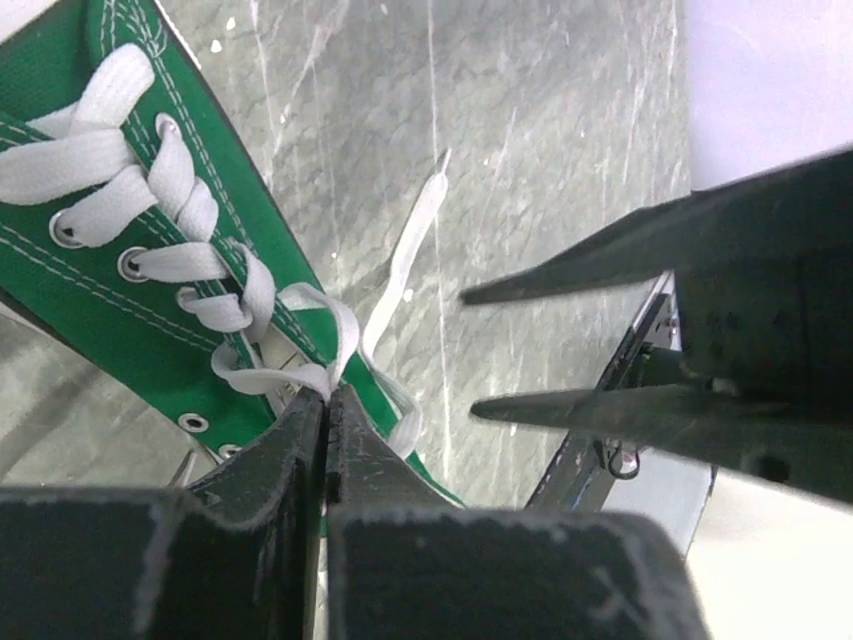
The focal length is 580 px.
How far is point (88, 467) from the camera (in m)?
0.18
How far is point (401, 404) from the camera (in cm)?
24.2
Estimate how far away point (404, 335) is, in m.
0.29
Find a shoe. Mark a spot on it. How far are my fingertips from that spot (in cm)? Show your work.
Where the fingertips would meet: pixel (330, 391), depth ≈ 14.9 cm
Shoe: pixel (16, 143), depth ≈ 11.6 cm
Ahead = object depth - fingertip depth = 11.6 - 14.9 = -3.3 cm
Right of the fingertips ≈ -6.3 cm
Down from the fingertips ≈ -5.4 cm
Distance = √(ahead² + right² + down²) = √((-3.3)² + (-6.3)² + (-5.4)²) = 8.9 cm
